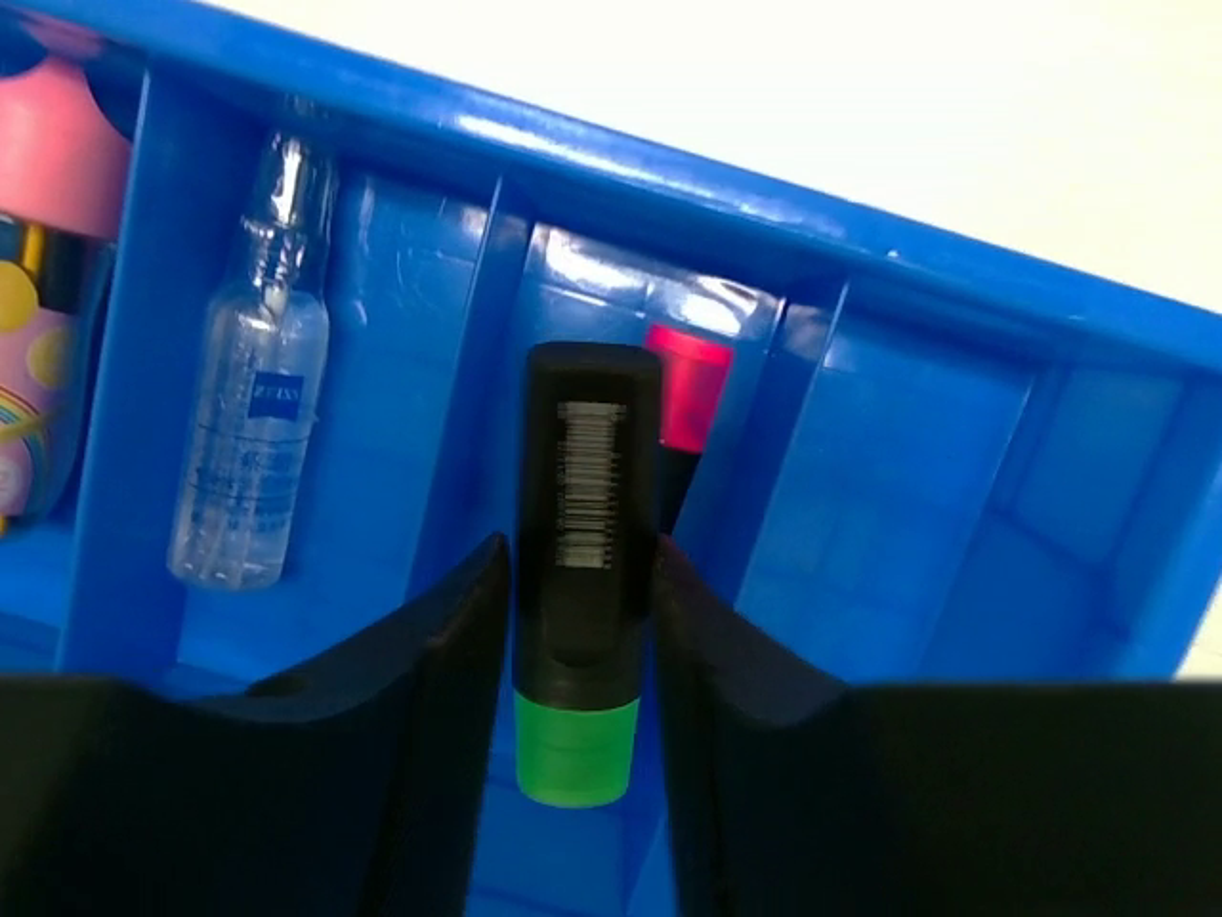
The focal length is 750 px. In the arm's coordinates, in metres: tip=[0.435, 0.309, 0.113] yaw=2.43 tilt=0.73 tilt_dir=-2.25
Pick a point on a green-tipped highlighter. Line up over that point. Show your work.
Green-tipped highlighter: at (587, 516)
Going straight down, the gripper lands at: (579, 553)
Offset right in the image ≈ 0.001 m
Offset up in the image ≈ 0.009 m
Image right, in the arm's axes = (cos(yaw), sin(yaw)) = (cos(2.43), sin(2.43)) = (-0.757, 0.653)
Image up, in the arm's axes = (-sin(yaw), cos(yaw)) = (-0.653, -0.757)
Move = offset right × image right + offset up × image up = 0.001 × (-0.757, 0.653) + 0.009 × (-0.653, -0.757) = (-0.007, -0.006) m
New position = tip + move = (0.435, 0.309) + (-0.007, -0.006) = (0.428, 0.303) m
Length of the move = √((-0.007)² + (-0.006)²) = 0.009 m
Already lined up (within 0.02 m)? 0.009 < 0.02, so yes
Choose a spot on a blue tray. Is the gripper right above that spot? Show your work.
Blue tray: at (957, 476)
Going straight down, the gripper lands at: (579, 553)
Offset right in the image ≈ 0.113 m
Offset up in the image ≈ 0.001 m
Image right, in the arm's axes = (cos(yaw), sin(yaw)) = (cos(2.43), sin(2.43)) = (-0.757, 0.653)
Image up, in the arm's axes = (-sin(yaw), cos(yaw)) = (-0.653, -0.757)
Move = offset right × image right + offset up × image up = 0.113 × (-0.757, 0.653) + 0.001 × (-0.653, -0.757) = (-0.086, 0.073) m
New position = tip + move = (0.435, 0.309) + (-0.086, 0.073) = (0.349, 0.382) m
Length of the move = √((-0.086)² + 0.073²) = 0.113 m
Lined up (within 0.02 m)? 0.113 ≥ 0.02, so no
